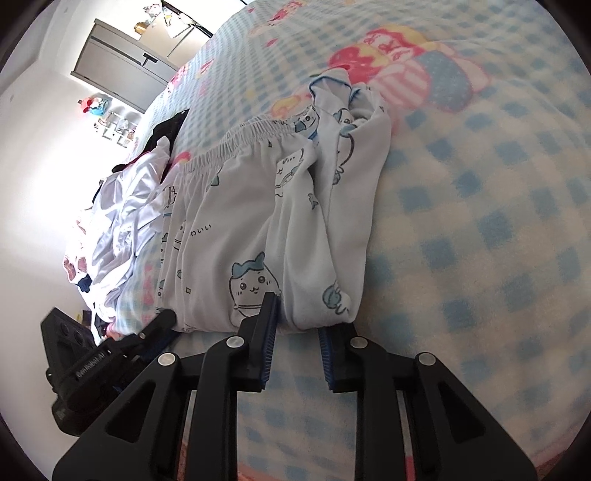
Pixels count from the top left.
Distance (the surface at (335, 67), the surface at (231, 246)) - 0.221m.
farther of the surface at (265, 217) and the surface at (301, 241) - The surface at (265, 217).
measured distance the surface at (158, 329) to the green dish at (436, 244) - No green dish in this image.
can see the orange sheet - No.
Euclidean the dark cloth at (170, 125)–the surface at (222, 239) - 0.566m.
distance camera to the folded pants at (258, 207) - 0.146m.
